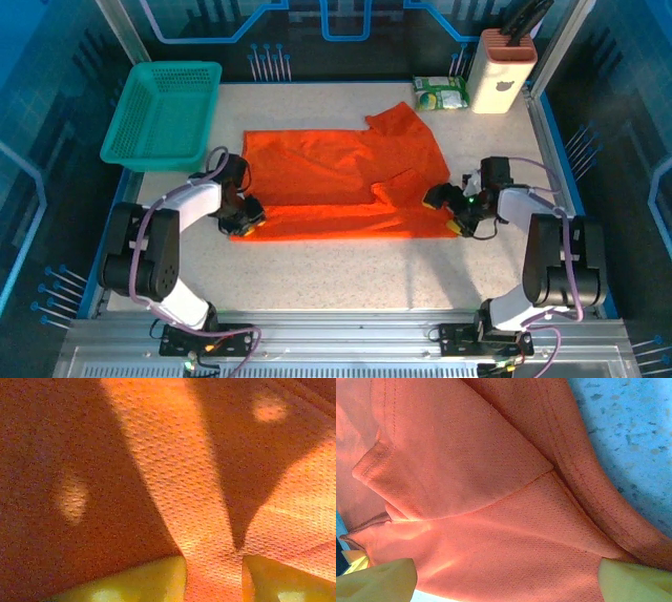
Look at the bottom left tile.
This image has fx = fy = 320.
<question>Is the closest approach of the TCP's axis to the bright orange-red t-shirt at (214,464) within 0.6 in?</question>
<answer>No</answer>
